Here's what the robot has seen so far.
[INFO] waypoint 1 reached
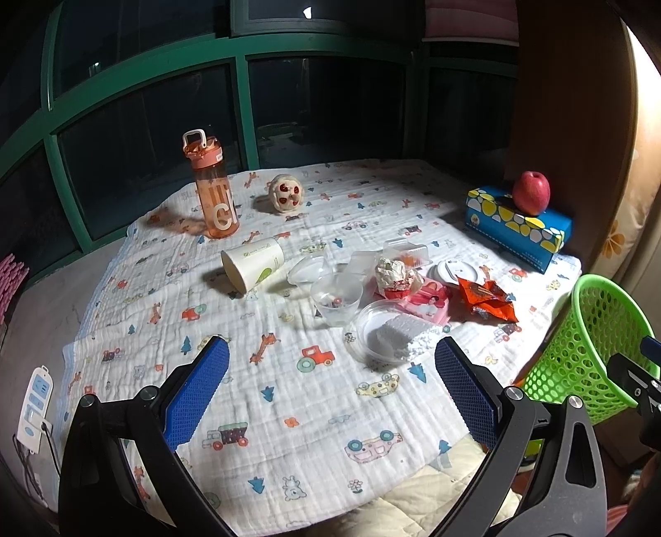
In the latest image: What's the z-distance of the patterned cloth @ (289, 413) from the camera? 23.3 cm
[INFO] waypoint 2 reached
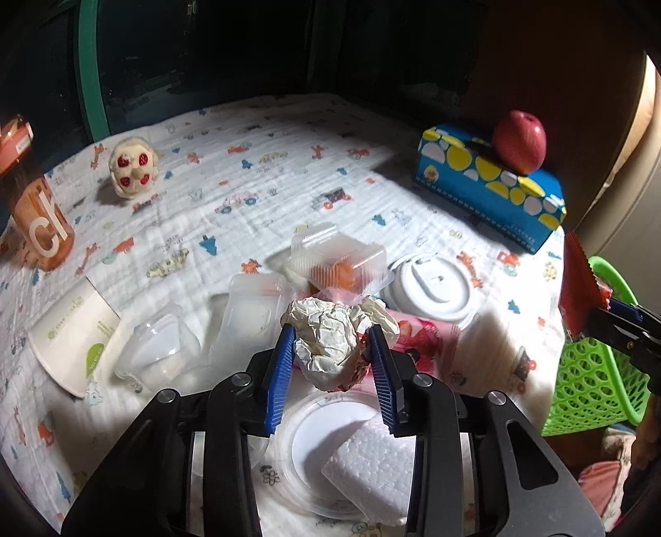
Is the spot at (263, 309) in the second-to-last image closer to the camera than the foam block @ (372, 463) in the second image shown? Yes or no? no
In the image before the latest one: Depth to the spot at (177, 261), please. 45.2 cm
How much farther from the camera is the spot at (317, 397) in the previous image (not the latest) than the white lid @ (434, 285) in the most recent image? 3.7 cm
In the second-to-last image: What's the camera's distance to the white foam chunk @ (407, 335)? 25.4 cm
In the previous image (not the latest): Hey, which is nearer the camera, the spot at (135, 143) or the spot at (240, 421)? the spot at (240, 421)
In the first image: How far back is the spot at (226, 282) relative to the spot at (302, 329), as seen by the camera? 7.6 cm
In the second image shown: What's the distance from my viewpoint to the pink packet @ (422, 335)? 17.9 cm
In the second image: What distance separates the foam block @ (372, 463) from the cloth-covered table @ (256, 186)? 31.2 cm
